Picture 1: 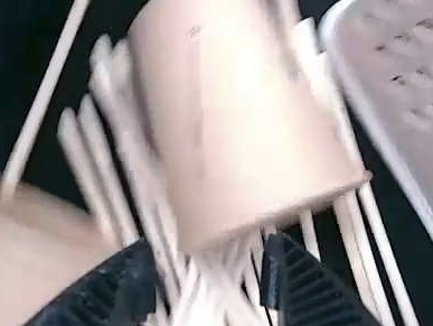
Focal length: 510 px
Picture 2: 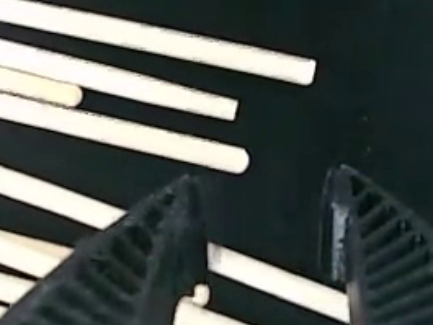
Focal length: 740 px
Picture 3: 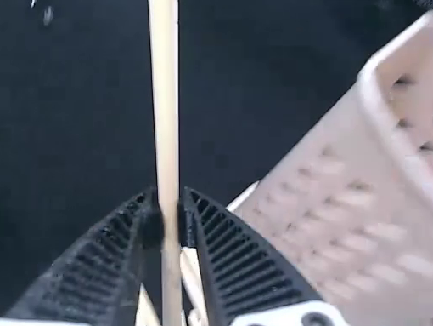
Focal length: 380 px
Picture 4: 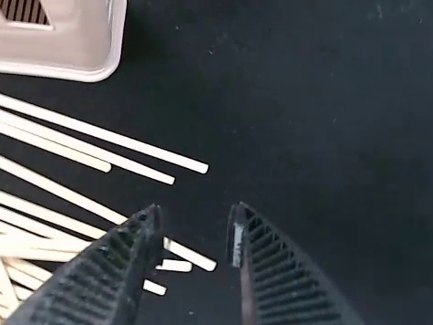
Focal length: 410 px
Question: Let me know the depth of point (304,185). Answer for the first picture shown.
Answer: 165 mm

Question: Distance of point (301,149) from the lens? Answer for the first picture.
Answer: 170 mm

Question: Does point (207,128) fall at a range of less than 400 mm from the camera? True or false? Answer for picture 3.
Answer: true

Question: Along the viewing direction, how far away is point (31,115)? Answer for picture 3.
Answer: 261 mm

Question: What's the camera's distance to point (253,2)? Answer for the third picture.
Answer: 389 mm

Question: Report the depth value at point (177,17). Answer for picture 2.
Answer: 185 mm

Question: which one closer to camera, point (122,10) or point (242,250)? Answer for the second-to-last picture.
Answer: point (242,250)

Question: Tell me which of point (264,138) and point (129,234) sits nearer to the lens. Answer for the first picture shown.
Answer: point (264,138)

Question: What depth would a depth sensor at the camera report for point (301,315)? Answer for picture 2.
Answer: 176 mm

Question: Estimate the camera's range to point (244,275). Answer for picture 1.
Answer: 234 mm

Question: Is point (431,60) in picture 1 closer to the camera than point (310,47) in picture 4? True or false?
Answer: true

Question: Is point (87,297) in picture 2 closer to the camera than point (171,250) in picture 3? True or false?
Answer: true

